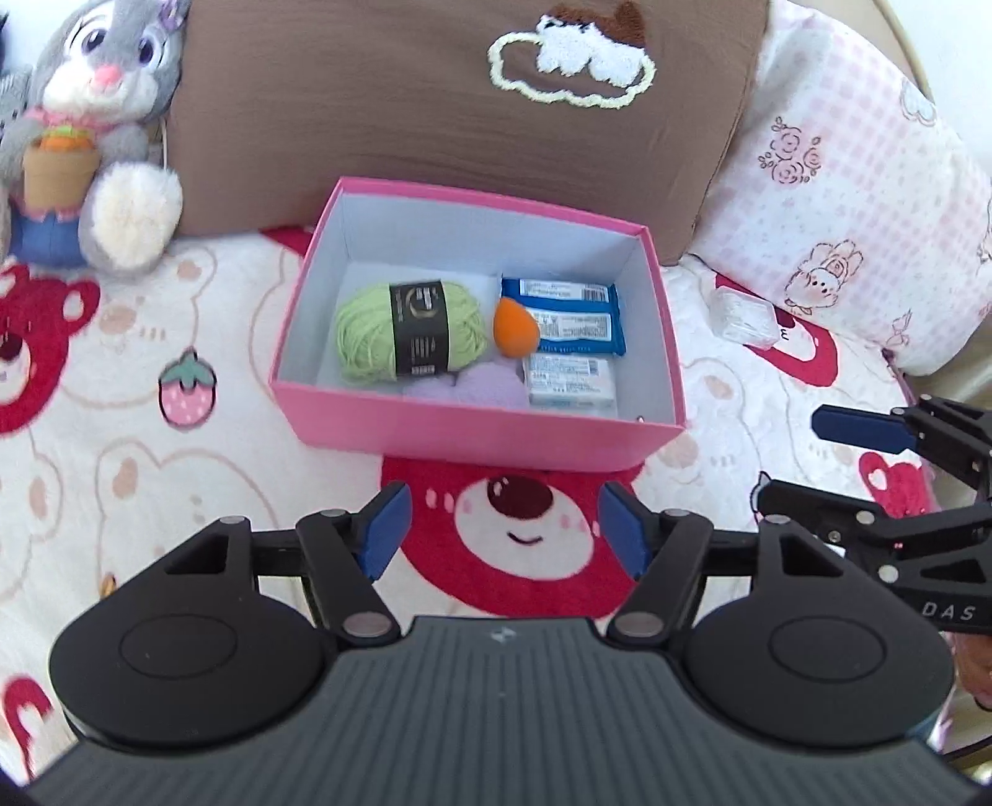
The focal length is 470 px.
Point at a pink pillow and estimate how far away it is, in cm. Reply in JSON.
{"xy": [837, 186], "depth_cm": 40.4}
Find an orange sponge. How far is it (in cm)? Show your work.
Position in the image: (515, 327)
Endpoints: (516, 301), (516, 358)
Apparent size = 358 - 301 = 57 px
True size ~ 5.0 cm
Depth = focal length * true size / apparent size = 470 * 5.0 / 57 = 41.2 cm
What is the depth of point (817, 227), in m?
0.452
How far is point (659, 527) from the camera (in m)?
0.100
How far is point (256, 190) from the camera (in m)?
0.399
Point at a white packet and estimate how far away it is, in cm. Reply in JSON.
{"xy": [571, 382], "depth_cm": 41.1}
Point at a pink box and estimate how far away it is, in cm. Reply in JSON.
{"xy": [472, 438], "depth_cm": 32.8}
